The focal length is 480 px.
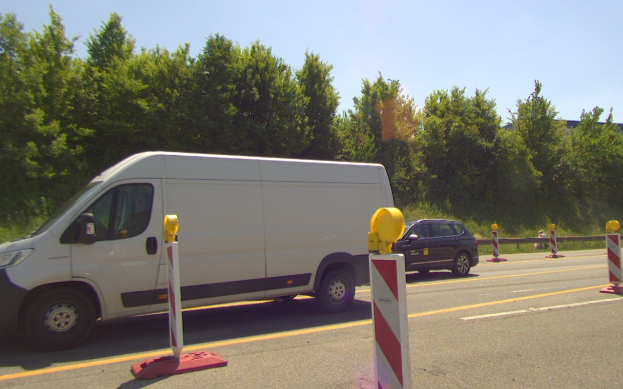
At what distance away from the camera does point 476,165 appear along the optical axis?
35451 mm

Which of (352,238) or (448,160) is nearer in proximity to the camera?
(352,238)

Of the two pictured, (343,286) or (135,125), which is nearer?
(343,286)

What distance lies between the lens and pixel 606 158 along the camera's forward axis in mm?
42458

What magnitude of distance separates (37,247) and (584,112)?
46.3 metres

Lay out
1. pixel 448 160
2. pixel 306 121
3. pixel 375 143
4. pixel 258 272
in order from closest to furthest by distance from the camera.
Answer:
pixel 258 272 < pixel 306 121 < pixel 375 143 < pixel 448 160

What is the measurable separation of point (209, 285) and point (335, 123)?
26440 millimetres

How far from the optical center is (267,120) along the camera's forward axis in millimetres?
30063

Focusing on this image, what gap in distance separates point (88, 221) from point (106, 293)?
930 mm

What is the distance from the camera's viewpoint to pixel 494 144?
35348 millimetres

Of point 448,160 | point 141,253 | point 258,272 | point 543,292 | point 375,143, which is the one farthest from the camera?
point 448,160

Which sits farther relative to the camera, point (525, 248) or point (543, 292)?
point (525, 248)

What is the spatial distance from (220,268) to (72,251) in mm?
1869

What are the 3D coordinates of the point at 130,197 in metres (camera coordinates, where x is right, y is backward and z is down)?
(-2.35, -6.54, 0.05)

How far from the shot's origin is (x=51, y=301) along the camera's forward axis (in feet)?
19.5

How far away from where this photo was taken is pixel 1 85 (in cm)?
2335

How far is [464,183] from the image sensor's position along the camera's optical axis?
110 ft

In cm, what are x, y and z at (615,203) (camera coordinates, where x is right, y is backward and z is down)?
(2730, -4153, 77)

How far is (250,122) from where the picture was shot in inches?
1058

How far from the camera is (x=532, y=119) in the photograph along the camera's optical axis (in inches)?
1629

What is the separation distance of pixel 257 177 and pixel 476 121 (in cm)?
3260

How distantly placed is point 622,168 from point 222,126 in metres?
36.3

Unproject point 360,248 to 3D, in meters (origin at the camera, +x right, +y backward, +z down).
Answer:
(0.86, -8.35, 0.91)
